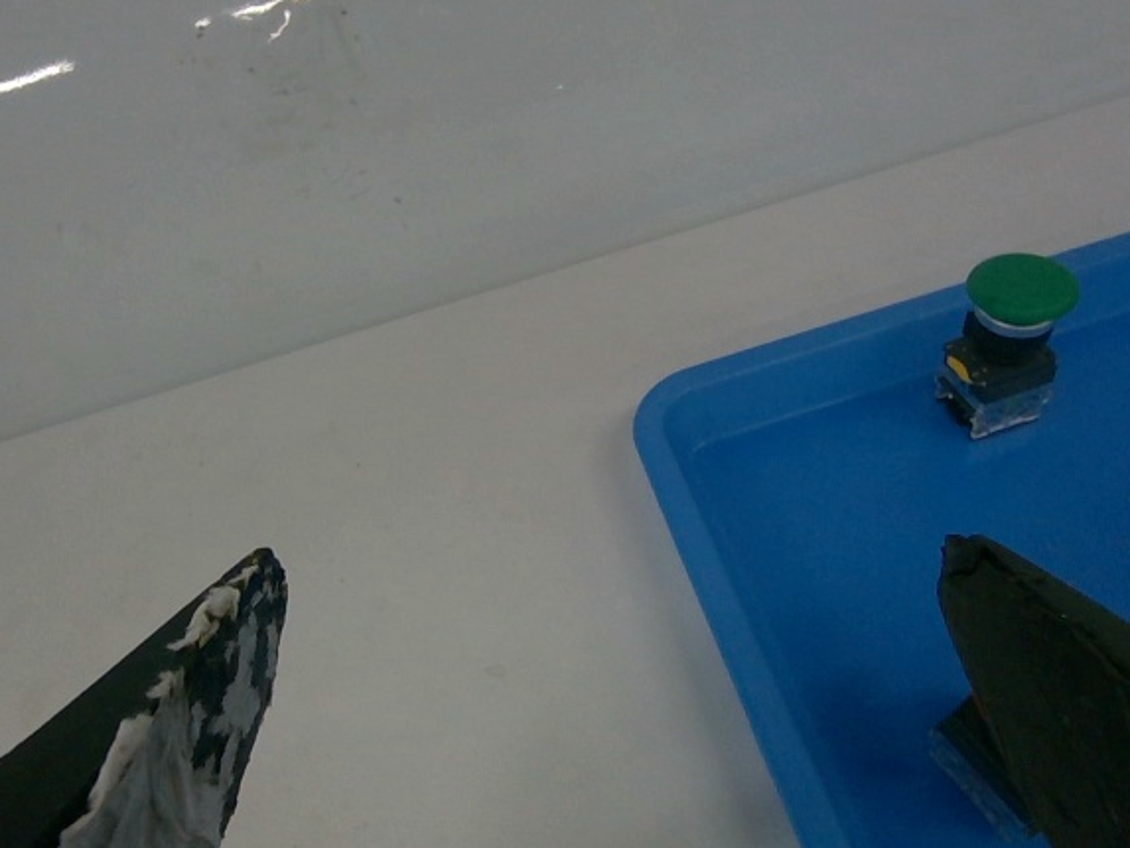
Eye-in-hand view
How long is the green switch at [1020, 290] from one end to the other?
8.0 centimeters

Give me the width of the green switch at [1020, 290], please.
3.9 centimeters

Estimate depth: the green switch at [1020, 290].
30.5 centimeters

